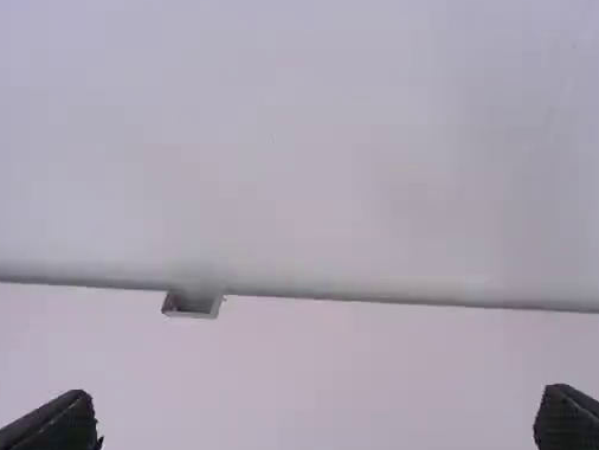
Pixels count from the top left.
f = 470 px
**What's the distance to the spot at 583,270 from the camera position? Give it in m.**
0.437 metres

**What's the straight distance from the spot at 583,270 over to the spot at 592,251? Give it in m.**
0.028 metres

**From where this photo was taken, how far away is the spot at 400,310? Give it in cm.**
48.2 centimetres

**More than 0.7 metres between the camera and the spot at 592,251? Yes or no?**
No

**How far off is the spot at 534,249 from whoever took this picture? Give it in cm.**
42.8 centimetres

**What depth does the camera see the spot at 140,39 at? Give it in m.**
0.339 metres

